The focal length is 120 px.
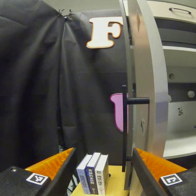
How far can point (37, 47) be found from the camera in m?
0.526

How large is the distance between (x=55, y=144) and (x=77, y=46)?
0.729 meters

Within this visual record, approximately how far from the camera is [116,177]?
616 millimetres

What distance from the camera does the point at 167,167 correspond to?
78 millimetres

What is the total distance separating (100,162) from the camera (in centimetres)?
49.6

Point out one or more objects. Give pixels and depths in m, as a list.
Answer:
- shelves [189,144]: 0.374 m

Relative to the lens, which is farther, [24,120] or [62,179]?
[24,120]

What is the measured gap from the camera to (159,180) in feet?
0.198

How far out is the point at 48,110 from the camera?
24.67 inches

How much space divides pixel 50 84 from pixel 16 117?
29.5 cm

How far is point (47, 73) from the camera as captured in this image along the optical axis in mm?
623

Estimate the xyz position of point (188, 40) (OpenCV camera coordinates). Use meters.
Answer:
(0.490, -0.359, 0.439)

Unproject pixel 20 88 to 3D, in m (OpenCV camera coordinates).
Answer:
(-0.345, -0.046, 0.451)

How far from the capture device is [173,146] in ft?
1.300

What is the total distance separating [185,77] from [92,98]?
22.29 inches

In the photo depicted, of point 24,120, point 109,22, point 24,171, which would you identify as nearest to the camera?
point 24,171
